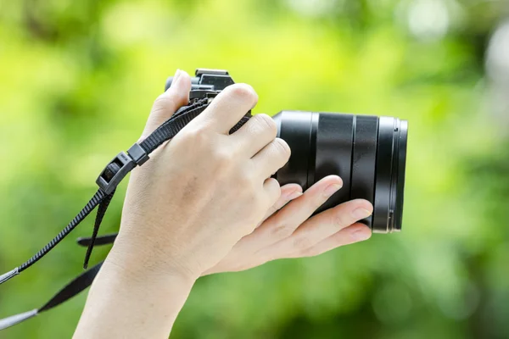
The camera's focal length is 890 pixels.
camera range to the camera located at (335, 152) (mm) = 580
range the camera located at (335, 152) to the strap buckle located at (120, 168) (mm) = 160
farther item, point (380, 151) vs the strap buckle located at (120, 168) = point (380, 151)
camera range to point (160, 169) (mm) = 483
